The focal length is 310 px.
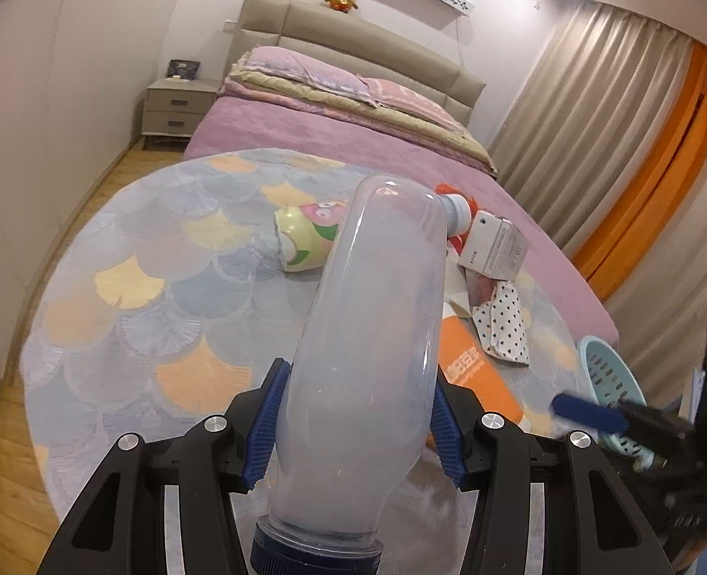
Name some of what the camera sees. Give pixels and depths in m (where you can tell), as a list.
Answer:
- nightstand (176, 106): 1.447 m
- round table (156, 316): 0.180 m
- light blue perforated basket (612, 376): 0.436 m
- dotted wrapper (504, 321): 0.283 m
- dark blue cap (316, 559)
- clear plastic bottle (371, 356)

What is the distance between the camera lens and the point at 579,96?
5.082 ft

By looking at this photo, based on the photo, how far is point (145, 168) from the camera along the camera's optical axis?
4.753ft

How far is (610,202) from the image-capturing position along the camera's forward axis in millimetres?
1452

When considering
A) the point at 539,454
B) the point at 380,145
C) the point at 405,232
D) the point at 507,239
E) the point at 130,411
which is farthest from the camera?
the point at 380,145

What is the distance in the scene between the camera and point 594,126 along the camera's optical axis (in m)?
1.48

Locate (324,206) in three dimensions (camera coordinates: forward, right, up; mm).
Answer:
(234, -23, 63)

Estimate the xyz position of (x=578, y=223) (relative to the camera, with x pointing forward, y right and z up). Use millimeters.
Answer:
(1701, 1571, 449)

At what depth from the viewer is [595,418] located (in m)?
0.14

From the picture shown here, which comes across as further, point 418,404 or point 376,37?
point 376,37

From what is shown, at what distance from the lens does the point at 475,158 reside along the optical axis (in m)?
1.80

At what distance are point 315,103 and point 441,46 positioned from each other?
1409 millimetres

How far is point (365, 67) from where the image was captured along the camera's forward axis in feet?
5.57

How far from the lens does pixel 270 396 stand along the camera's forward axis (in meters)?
0.09

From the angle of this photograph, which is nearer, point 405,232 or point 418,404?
point 418,404

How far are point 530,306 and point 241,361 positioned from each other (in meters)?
0.37

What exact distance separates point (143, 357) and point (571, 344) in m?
0.48

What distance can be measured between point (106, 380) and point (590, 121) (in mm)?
2634
